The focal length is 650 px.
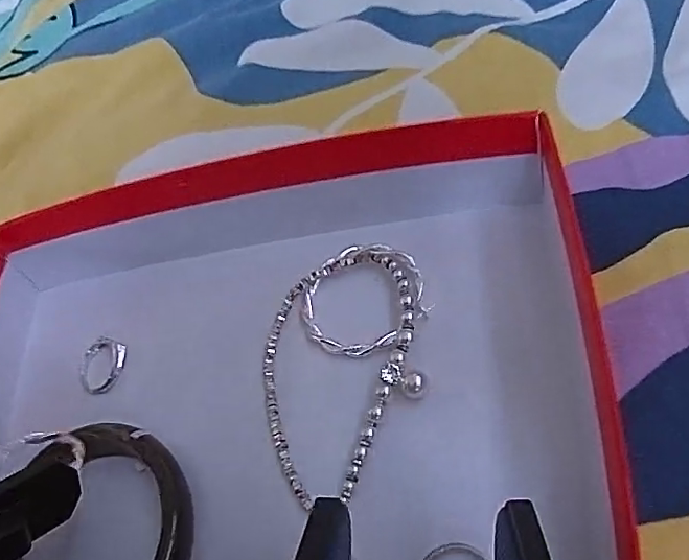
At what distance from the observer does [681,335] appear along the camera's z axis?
16.3 cm

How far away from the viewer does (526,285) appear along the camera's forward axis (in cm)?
18.2

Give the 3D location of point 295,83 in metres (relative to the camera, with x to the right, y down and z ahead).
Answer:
(-0.022, -0.084, 0.268)

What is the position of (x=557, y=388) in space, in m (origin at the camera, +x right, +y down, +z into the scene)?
(0.056, 0.028, 0.162)

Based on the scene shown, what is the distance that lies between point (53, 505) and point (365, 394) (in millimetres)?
93

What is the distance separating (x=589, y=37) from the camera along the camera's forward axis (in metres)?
0.238

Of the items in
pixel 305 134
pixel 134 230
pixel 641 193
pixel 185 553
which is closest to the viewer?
pixel 185 553

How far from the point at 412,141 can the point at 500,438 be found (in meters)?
0.089

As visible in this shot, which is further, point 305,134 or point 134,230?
point 305,134

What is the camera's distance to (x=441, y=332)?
0.611ft

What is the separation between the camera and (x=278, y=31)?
0.294 metres

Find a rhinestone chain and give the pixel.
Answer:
(274, 416)

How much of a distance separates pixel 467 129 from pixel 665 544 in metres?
0.127

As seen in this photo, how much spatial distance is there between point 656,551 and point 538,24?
209 mm

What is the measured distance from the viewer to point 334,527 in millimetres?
102

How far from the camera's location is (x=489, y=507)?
15.5 centimetres

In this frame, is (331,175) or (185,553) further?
(331,175)

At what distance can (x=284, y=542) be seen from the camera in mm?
164
